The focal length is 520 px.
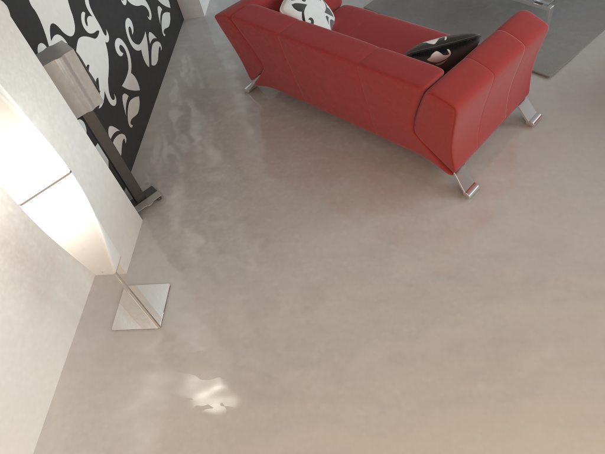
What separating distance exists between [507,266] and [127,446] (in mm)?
2034

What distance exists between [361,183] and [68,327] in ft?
6.05

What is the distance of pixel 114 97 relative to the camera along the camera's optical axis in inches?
137

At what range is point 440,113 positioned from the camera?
2544mm

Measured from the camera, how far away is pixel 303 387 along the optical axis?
246cm

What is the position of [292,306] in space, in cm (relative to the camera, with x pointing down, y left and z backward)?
(42, 5, -274)

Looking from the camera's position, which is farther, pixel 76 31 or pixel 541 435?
pixel 76 31

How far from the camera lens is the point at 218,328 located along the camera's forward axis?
2.73 metres

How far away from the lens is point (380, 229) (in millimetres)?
2951

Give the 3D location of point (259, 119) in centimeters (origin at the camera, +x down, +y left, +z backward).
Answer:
(-76, 31, -374)

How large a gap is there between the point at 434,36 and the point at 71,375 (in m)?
2.89

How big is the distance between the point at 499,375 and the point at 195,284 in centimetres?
163

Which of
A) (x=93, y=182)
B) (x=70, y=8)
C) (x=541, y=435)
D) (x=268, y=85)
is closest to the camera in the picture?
(x=541, y=435)

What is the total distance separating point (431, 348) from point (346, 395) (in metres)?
0.45

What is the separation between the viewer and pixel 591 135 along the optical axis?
3.11m

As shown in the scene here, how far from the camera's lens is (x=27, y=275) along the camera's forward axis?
2.53 m

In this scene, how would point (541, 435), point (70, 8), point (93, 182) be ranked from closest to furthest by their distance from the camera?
point (541, 435) < point (93, 182) < point (70, 8)

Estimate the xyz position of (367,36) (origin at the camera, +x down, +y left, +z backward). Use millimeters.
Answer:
(-1259, -428, -3462)

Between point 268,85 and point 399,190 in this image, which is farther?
point 268,85

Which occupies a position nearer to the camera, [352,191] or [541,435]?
[541,435]

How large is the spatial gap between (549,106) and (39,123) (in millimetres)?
2934

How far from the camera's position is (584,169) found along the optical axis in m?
2.96

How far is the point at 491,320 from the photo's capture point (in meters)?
2.50
